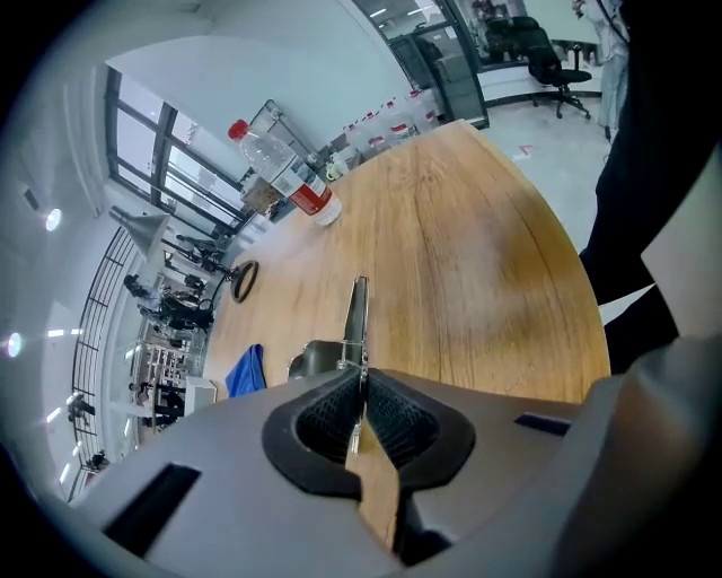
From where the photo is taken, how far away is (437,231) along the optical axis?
184mm

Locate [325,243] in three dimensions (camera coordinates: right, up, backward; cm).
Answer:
(-6.6, 8.0, -30.3)

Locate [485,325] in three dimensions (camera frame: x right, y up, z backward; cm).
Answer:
(10.5, -3.3, -12.3)

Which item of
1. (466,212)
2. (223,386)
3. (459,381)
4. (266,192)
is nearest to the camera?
(459,381)

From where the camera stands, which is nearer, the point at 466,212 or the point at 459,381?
the point at 459,381

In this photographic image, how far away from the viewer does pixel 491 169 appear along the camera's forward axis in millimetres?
168

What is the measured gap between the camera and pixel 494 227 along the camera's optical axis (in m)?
0.146

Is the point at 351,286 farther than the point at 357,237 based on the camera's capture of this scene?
No

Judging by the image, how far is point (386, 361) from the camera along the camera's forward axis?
0.160 meters

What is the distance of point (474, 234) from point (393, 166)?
0.748ft

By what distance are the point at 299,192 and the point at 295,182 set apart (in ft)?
0.061

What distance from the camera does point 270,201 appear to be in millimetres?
2489

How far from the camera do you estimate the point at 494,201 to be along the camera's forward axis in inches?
6.08

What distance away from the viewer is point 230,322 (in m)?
0.457

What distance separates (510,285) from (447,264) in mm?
63

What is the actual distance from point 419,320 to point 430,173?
8.90 inches

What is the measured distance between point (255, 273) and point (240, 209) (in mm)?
4002

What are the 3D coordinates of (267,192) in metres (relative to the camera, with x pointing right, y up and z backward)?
(-1.526, 1.536, -2.368)

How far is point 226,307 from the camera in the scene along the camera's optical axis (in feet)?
1.784

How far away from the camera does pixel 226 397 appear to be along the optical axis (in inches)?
12.61

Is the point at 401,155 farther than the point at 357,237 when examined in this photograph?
Yes

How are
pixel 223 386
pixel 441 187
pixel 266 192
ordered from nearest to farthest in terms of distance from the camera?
pixel 441 187 → pixel 223 386 → pixel 266 192
